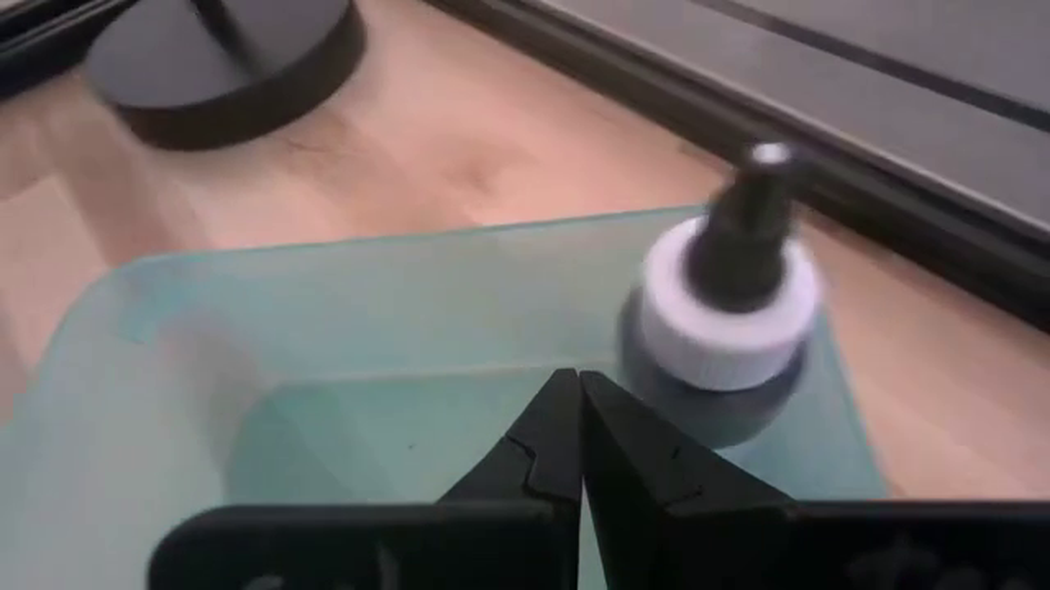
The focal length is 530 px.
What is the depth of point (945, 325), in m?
0.18
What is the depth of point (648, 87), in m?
0.24
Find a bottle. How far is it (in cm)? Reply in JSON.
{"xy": [724, 304], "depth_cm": 8.2}
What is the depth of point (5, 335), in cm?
22.9
